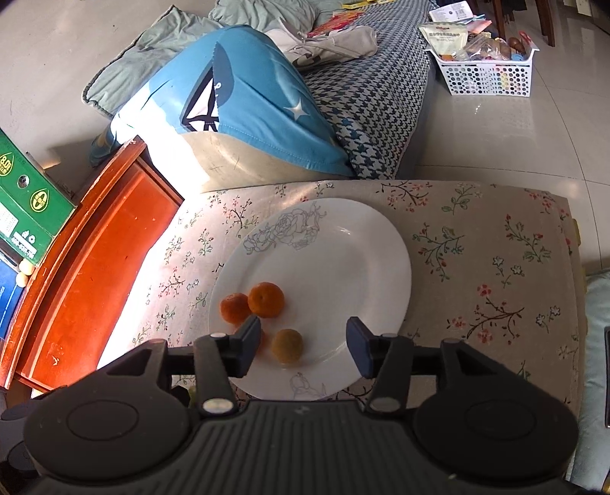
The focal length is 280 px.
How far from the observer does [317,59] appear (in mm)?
437

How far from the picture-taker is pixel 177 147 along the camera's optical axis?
0.386m

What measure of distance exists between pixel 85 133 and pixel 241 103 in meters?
0.669

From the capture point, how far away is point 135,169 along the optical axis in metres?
0.420

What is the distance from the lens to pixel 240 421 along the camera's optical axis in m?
0.051

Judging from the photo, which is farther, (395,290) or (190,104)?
(190,104)

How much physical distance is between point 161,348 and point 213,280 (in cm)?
26.4

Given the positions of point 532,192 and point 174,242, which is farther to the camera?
point 174,242

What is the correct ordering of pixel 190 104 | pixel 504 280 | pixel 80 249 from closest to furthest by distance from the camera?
pixel 504 280 → pixel 190 104 → pixel 80 249

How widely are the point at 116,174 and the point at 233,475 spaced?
48.0 cm

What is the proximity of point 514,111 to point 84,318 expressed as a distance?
1.342 m

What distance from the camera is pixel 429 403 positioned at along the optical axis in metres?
0.054

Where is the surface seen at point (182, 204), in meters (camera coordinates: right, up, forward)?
(-0.219, 0.095, 0.493)

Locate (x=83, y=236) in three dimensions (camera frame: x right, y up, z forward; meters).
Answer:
(-0.346, 0.031, 0.355)

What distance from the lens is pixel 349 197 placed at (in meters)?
0.295

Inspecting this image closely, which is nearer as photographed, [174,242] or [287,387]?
[287,387]

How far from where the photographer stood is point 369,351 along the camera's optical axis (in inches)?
3.60

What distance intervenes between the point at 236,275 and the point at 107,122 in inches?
28.52

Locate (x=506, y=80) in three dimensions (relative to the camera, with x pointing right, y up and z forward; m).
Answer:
(0.738, 0.628, 0.667)

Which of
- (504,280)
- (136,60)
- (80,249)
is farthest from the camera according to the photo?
(136,60)

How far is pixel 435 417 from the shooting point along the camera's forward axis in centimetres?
4.9

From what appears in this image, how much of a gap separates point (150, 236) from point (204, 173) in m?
0.157

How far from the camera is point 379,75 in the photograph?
0.470 meters
